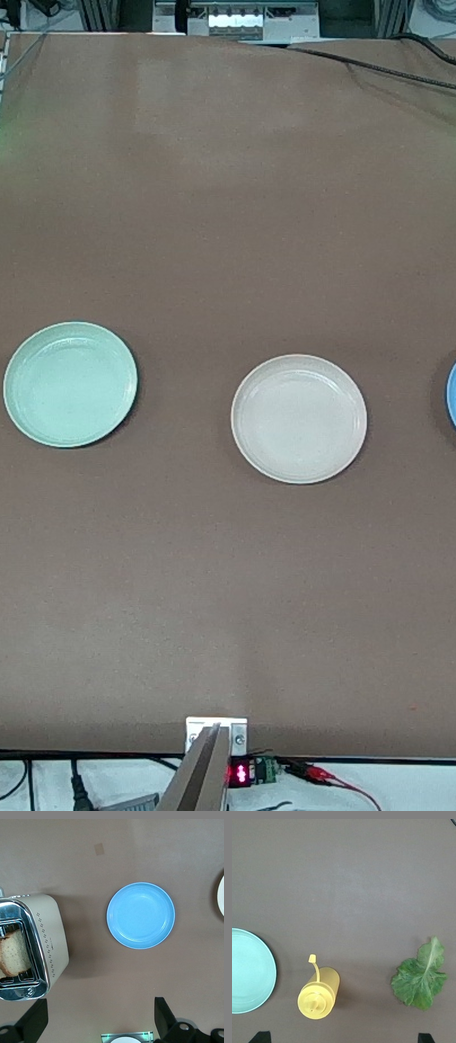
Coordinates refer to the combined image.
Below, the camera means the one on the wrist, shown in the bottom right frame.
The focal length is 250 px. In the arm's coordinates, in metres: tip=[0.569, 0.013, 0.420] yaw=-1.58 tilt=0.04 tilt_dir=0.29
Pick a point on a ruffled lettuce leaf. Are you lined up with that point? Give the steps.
Ruffled lettuce leaf: at (419, 977)
Going straight down, the gripper lands at: (359, 959)
Offset right in the image ≈ 0.138 m
Offset up in the image ≈ -0.040 m
Image right, in the arm's axes = (cos(yaw), sin(yaw)) = (cos(-1.58), sin(-1.58)) = (-0.009, -1.000)
Image up, in the arm's axes = (-sin(yaw), cos(yaw)) = (1.000, -0.009)
Move = offset right · image right + offset up · image up = 0.138 · (-0.009, -1.000) + (-0.040) · (1.000, -0.009) = (-0.041, -0.138) m
Goal = tip + move = (0.569, 0.013) + (-0.041, -0.138) = (0.528, -0.125) m
Length of the move = √((-0.041)² + (-0.138)²) = 0.144 m
Lined up (within 0.02 m)? 0.144 ≥ 0.02, so no
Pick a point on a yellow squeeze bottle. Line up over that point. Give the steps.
Yellow squeeze bottle: at (318, 994)
Going straight down, the gripper lands at: (359, 959)
Offset right in the image ≈ -0.065 m
Offset up in the image ≈ -0.037 m
Image right, in the arm's axes = (cos(yaw), sin(yaw)) = (cos(-1.58), sin(-1.58)) = (-0.009, -1.000)
Image up, in the arm's axes = (-sin(yaw), cos(yaw)) = (1.000, -0.009)
Move = offset right · image right + offset up · image up = -0.065 · (-0.009, -1.000) + (-0.037) · (1.000, -0.009) = (-0.036, 0.065) m
Goal = tip + move = (0.569, 0.013) + (-0.036, 0.065) = (0.533, 0.078) m
Length of the move = √((-0.036)² + 0.065²) = 0.074 m
Lined up before moving (within 0.02 m)? 0.074 ≥ 0.02, so no
